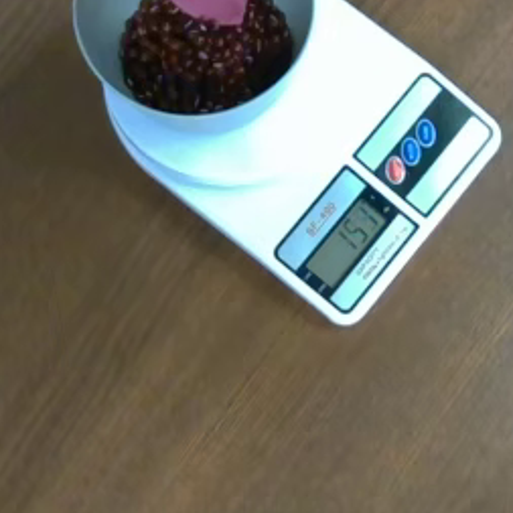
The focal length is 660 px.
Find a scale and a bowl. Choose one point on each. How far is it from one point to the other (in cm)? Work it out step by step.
Scale: pixel (329, 183), depth ≈ 37.7 cm
Bowl: pixel (102, 31), depth ≈ 34.3 cm
Offset in the image plane ≈ 14.0 cm
Depth offset = 37.7 - 34.3 = 3.4 cm
Straight-line distance = √(offset in the image plane² + depth offset²) = √(14.0² + 3.4²) = 14.4 cm
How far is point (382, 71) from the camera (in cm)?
38.3
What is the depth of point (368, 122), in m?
0.38
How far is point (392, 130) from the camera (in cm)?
38.2
